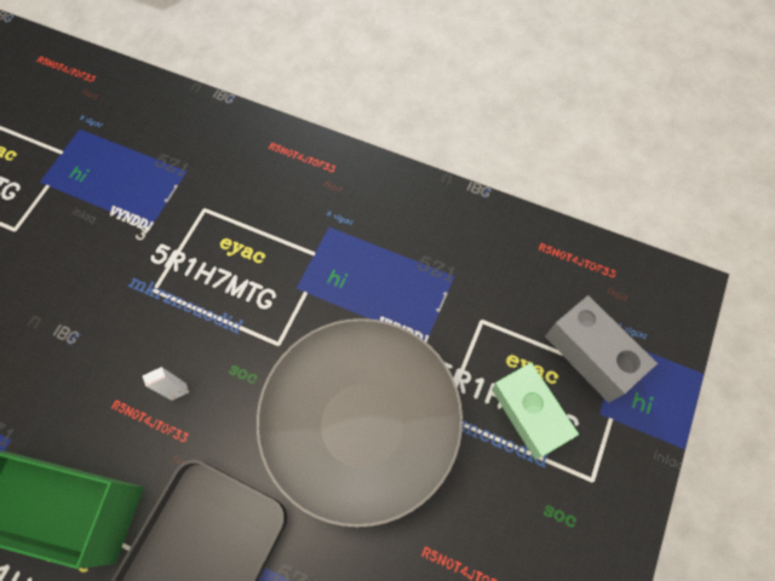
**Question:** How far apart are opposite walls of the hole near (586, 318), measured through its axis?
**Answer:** 0.015 m

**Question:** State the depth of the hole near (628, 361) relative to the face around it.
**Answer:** 0.016 m

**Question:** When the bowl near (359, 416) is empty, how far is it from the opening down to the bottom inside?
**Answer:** 0.044 m

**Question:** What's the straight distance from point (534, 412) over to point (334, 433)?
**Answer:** 0.165 m

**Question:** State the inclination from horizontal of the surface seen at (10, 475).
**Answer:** 0°

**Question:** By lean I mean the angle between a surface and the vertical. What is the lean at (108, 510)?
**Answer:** 0°

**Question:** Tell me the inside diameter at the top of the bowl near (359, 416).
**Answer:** 0.154 m

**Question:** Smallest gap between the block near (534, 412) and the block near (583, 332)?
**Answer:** 0.034 m

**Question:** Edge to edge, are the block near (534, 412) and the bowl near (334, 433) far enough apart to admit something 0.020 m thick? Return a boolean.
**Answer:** true

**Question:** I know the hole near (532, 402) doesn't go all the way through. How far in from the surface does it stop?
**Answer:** 0.006 m

